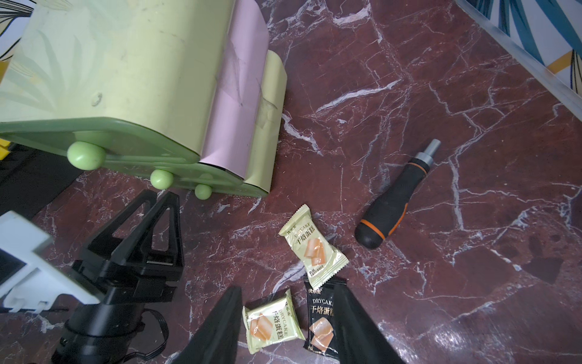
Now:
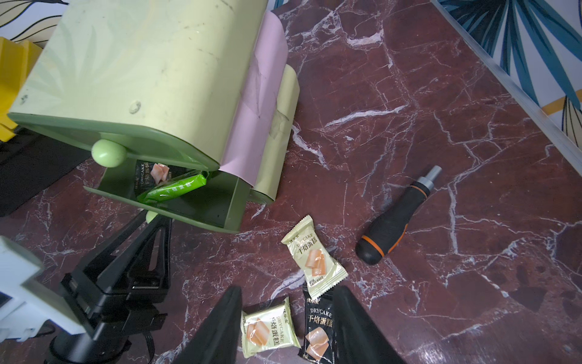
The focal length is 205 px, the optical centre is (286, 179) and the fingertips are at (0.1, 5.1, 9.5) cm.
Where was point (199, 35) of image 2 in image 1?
[159, 16]
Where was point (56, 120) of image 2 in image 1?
[24, 125]
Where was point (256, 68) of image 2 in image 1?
[232, 52]
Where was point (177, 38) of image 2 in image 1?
[135, 22]
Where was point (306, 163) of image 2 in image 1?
[299, 151]
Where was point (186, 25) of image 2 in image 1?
[144, 7]
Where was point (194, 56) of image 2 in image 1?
[155, 38]
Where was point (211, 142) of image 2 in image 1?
[185, 131]
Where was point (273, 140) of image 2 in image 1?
[261, 130]
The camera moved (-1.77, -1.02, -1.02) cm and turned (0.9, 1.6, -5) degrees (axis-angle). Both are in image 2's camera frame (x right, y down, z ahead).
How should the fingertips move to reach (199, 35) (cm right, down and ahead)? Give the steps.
Match in image 1: (159, 16)
Lens distortion: small
Corrected for the turn = (159, 16) rotated by (-0.9, -1.6, 5) degrees = (167, 8)
Disparity in x = 167 - 199 = -32 px
Pixels from centre = 167 - 286 = -119 px
Depth = (focal length * move right - pixels from centre * move ahead) / disparity = (205 * (-1.77) - (-119) * (-1.02)) / (-32) = (-362.85 - 121.38) / (-32) = -484.23 / (-32) = 15.1 cm
Right of the camera ~ -6.4 cm
Down from the camera ~ -9.9 cm
From the fingertips = (right, down, depth) - fingertips = (-6.4, -9.9, 15.1) - (0.1, 5.1, 9.5) = (-6.5, -15.0, 5.6) cm
Between the fingers? no
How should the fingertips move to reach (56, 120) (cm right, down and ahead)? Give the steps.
Match in image 1: (24, 125)
Lens distortion: small
Corrected for the turn = (24, 125) rotated by (-0.9, -1.6, 5) degrees = (16, 103)
Disparity in x = 16 - 56 = -40 px
Pixels from centre = 16 - 286 = -270 px
Depth = (focal length * move right - pixels from centre * move ahead) / disparity = (205 * (-1.77) - (-270) * (-1.02)) / (-40) = (-362.85 - 275.4) / (-40) = -638.25 / (-40) = 16.0 cm
Right of the camera ~ -18.0 cm
Down from the camera ~ -4.2 cm
From the fingertips = (right, down, depth) - fingertips = (-18.0, -4.2, 16.0) - (0.1, 5.1, 9.5) = (-18.1, -9.3, 6.5) cm
Between the fingers? no
